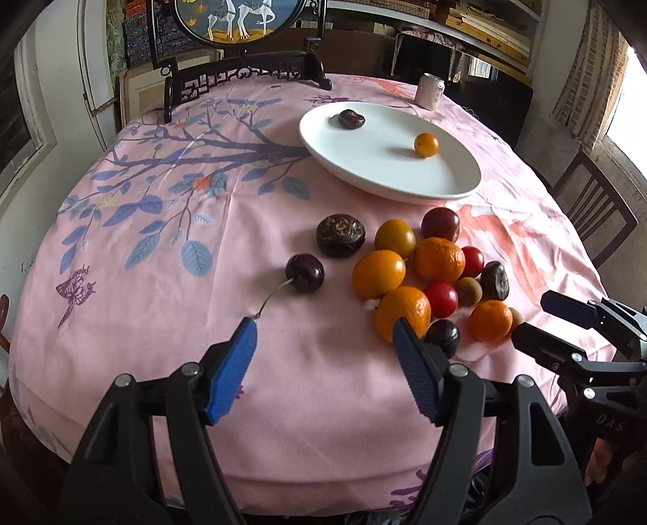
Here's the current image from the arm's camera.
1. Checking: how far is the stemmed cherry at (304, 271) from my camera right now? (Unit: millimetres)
approx. 175 mm
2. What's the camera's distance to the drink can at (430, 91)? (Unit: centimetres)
approx. 45.9 cm
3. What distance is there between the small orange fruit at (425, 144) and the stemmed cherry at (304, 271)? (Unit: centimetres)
approx. 26.8 cm
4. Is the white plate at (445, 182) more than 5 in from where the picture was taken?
yes
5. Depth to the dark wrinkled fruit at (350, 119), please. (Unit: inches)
approx. 13.1 in
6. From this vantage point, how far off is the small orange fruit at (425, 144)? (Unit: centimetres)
approx. 30.8 cm
